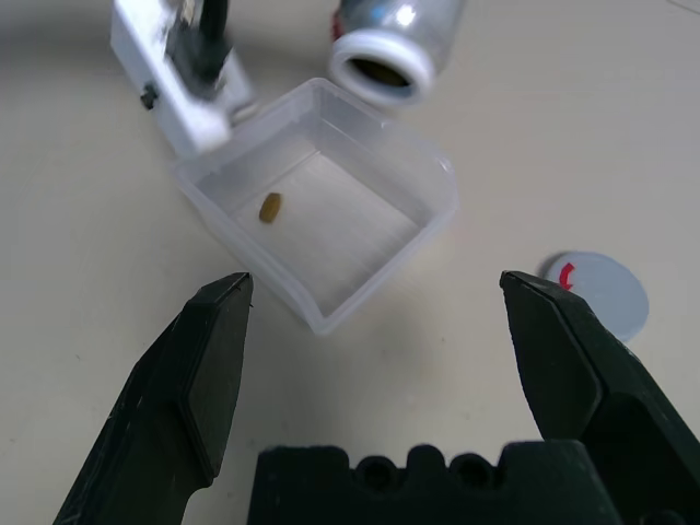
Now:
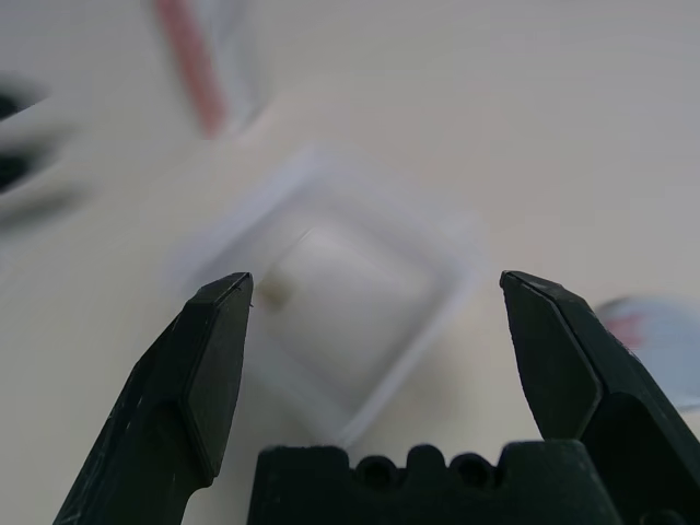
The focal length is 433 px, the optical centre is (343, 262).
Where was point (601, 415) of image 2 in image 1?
on the gripper
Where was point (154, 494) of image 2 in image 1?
on the gripper
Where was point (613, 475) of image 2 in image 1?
on the gripper
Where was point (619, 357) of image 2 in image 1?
on the gripper
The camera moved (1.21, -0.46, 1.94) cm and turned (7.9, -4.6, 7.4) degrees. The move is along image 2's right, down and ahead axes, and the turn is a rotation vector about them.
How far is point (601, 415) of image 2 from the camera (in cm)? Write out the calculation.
In image 1: it moves with the camera, so can't triangulate
Depth by eye ~ 7.5 cm
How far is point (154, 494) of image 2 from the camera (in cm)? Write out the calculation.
In image 1: it moves with the camera, so can't triangulate
Depth by eye ~ 7.5 cm
